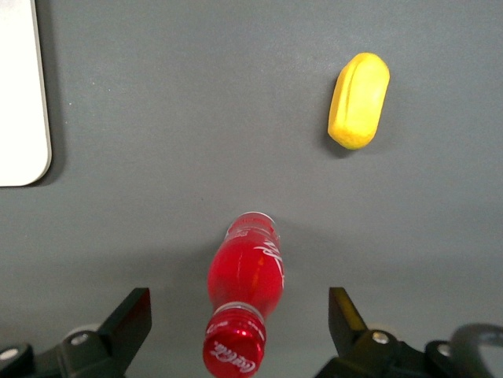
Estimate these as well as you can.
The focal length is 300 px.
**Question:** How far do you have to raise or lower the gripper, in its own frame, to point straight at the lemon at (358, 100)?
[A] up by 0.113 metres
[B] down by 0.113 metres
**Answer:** [A] up by 0.113 metres

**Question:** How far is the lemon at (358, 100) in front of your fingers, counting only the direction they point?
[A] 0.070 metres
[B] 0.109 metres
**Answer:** [B] 0.109 metres

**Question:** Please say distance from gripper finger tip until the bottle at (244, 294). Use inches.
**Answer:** 0.2 inches

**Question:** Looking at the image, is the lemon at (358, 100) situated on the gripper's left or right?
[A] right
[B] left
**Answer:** [A] right

